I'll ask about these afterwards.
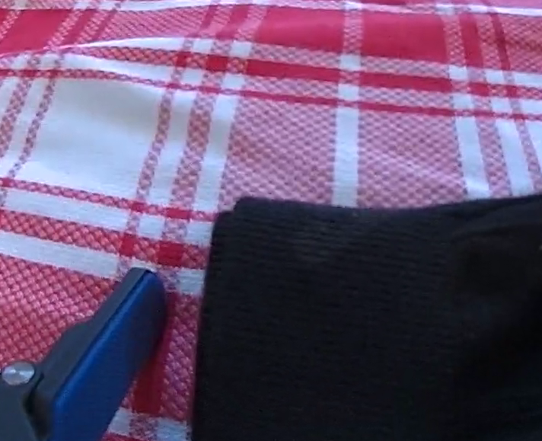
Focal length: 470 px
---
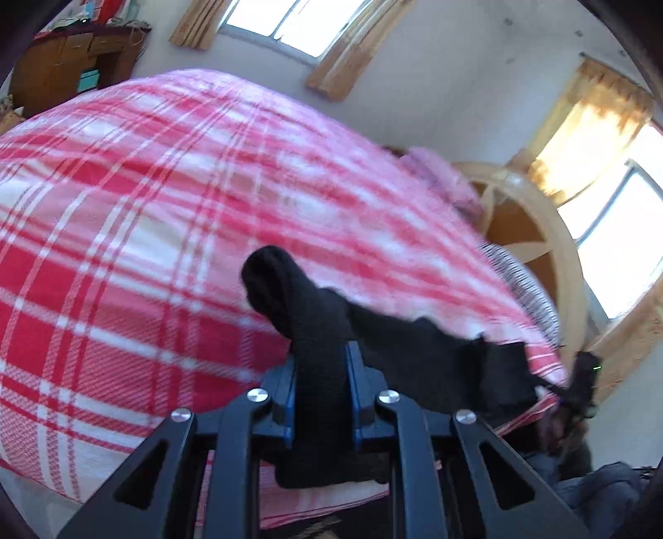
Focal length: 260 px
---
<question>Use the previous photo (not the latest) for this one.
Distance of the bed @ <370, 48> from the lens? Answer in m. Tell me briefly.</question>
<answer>Somewhere near 0.16 m.</answer>
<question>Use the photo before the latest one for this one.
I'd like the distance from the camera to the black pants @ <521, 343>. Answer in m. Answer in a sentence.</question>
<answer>I'd estimate 0.09 m.</answer>
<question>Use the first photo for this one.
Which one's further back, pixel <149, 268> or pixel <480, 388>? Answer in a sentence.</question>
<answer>Pixel <149, 268> is the more distant one.</answer>
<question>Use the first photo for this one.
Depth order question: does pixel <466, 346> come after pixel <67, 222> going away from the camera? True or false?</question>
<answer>false</answer>
